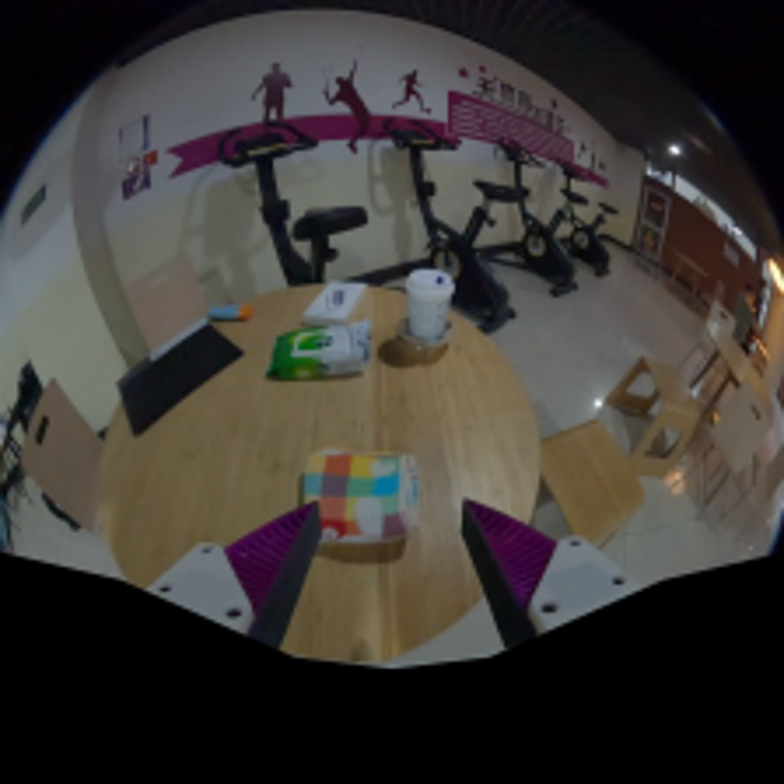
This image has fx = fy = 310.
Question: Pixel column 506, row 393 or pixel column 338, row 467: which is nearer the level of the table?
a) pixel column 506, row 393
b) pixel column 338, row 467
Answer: a)

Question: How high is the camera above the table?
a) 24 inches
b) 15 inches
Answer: b)

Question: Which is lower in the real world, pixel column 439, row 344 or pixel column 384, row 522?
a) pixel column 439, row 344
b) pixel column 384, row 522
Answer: a)

